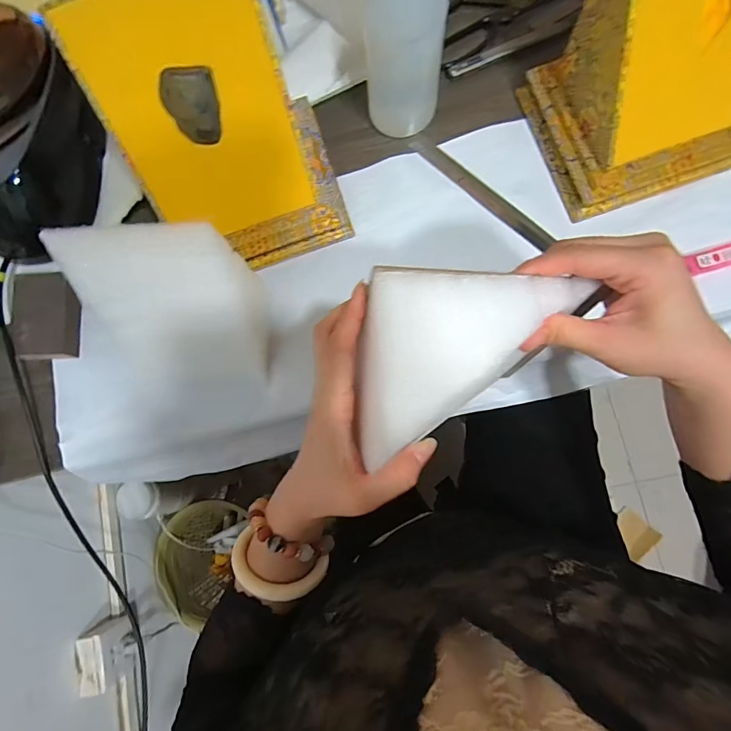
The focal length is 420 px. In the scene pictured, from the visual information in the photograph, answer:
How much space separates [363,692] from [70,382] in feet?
1.517

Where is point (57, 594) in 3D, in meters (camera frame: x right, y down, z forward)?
(-0.482, 0.360, 0.609)

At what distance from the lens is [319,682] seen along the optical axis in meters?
0.234

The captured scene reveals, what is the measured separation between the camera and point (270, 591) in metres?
0.313

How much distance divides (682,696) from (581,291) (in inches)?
8.66

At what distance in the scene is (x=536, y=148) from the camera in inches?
19.30

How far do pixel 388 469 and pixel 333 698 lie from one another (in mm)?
130

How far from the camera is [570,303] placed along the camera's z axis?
273 millimetres

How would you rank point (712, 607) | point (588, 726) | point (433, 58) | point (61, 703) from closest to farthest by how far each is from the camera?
point (588, 726) < point (712, 607) < point (433, 58) < point (61, 703)

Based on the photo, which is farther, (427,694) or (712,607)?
(712,607)

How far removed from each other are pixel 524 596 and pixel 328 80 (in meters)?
0.569

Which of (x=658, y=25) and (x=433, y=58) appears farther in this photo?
(x=433, y=58)

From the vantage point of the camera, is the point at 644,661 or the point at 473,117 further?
the point at 473,117

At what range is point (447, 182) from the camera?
1.593ft

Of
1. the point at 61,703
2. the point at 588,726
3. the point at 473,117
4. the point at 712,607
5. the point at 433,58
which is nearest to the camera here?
the point at 588,726

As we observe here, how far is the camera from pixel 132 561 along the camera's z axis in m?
0.801

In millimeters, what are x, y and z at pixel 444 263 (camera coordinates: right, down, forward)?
(85, -109, 479)

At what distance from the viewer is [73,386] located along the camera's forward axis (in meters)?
0.478

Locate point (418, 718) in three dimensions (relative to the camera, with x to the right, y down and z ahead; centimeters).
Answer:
(2.6, 18.0, 20.3)

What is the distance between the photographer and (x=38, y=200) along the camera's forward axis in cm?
46.9

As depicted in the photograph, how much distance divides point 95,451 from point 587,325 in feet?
1.697

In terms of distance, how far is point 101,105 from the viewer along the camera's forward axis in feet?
1.171

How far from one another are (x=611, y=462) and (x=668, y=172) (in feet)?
2.599
